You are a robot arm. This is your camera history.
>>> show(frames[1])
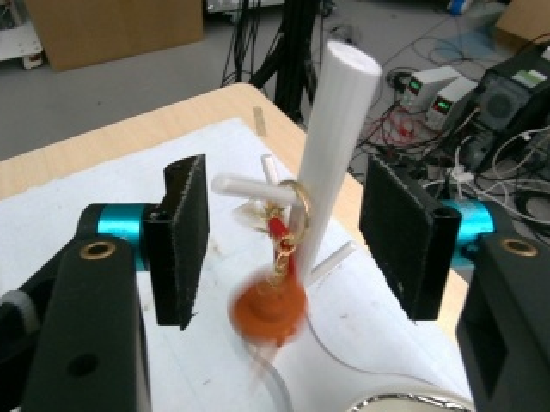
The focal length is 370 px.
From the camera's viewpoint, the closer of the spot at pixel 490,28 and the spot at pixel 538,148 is the spot at pixel 538,148.
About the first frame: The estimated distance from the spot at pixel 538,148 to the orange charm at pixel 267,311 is 1.6 metres.
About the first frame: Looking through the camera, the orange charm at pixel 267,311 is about 0.2 metres away.
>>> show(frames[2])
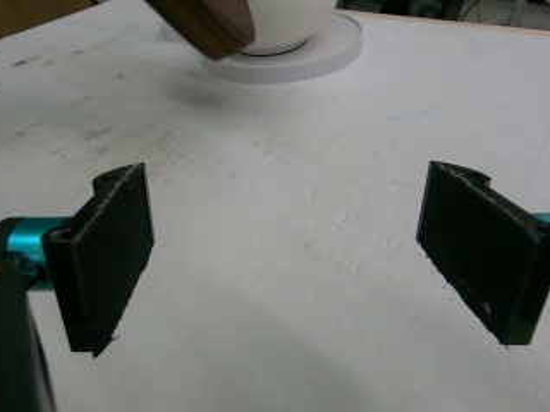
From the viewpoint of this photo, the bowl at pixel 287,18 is 0.3 metres away.
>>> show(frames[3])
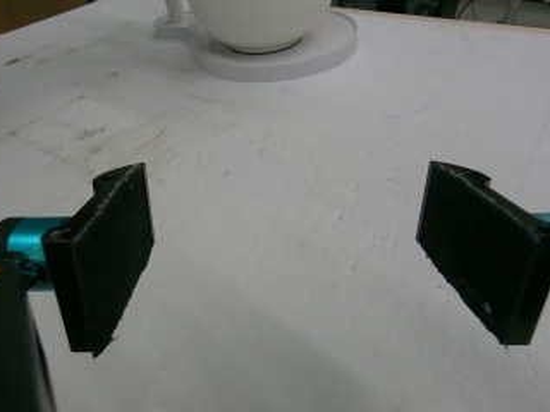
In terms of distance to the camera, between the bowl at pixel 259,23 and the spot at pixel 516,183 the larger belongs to the bowl at pixel 259,23.
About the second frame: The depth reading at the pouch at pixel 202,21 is 0.2 metres.
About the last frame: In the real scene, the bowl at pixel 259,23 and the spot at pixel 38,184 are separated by 0.2 metres, point to point.
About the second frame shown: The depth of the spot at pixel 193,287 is 0.2 metres.
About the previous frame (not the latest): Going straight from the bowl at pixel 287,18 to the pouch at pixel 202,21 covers 0.1 metres.
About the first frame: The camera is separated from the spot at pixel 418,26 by 2.2 metres.
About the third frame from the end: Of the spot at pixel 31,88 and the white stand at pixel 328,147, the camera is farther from the spot at pixel 31,88.
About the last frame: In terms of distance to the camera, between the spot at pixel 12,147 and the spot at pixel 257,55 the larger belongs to the spot at pixel 257,55.
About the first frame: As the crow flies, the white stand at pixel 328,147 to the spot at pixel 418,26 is 2.4 metres.
